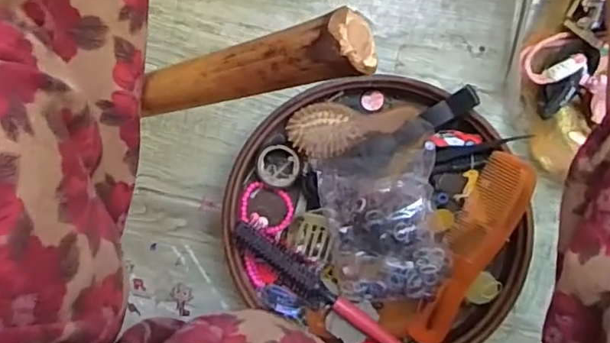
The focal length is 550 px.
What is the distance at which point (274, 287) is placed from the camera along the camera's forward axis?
594 mm

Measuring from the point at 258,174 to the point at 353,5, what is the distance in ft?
0.680

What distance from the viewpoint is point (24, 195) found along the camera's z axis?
0.592 feet

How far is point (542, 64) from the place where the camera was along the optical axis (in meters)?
0.558

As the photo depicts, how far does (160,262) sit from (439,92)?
359 mm

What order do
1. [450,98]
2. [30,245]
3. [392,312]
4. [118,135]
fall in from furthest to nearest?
[392,312]
[450,98]
[118,135]
[30,245]

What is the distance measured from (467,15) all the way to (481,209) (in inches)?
7.85

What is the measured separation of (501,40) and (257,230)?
0.321 metres

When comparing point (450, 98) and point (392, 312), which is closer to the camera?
point (450, 98)

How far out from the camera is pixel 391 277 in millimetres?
567

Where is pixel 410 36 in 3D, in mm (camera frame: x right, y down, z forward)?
(110, -144, 582)

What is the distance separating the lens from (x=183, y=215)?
2.058 feet

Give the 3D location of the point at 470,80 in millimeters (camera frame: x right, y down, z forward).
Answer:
(172, -97, 587)

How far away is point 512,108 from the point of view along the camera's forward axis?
1.885 ft

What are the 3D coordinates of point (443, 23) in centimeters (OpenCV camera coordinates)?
(14.4, -15.7, 57.9)

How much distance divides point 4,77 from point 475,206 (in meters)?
0.474

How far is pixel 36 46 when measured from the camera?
0.203m

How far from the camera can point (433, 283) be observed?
1.855 ft

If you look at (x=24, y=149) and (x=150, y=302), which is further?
(x=150, y=302)

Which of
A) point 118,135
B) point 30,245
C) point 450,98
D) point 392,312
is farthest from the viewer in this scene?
point 392,312

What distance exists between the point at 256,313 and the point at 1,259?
222 mm

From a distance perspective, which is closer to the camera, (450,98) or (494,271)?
(450,98)

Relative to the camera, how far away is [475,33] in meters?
0.575
